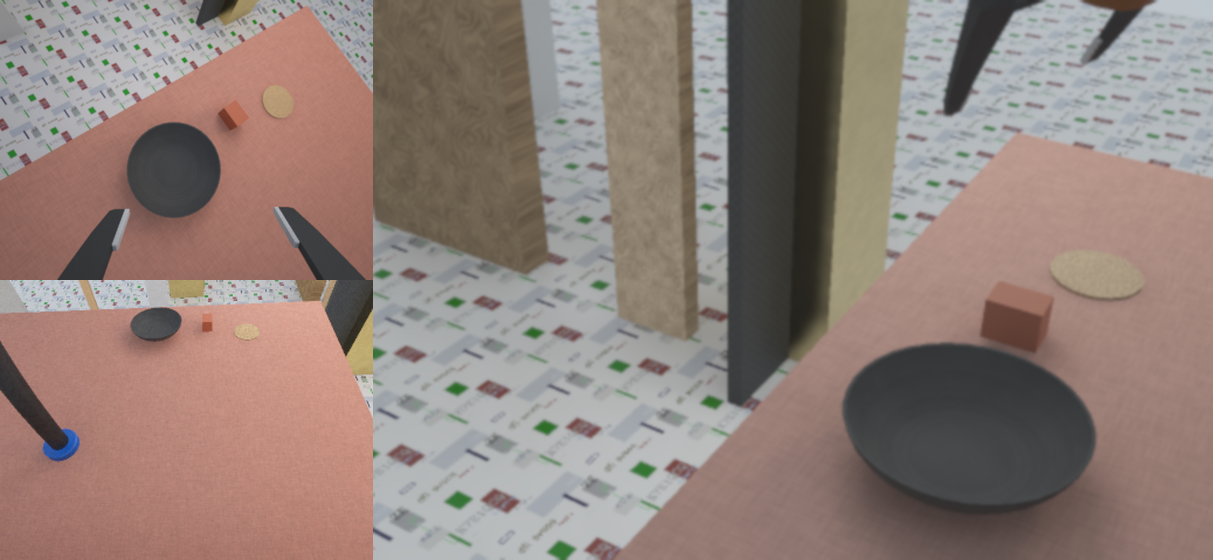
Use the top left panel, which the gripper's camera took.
[request] Teleop check — nudging the hand 20 cm forward, would it still be short of the block?
[reply] yes
[request] Tell me the sideways offset of the block relative to the end effector. In cm, please.
[reply] right: 10.0 cm
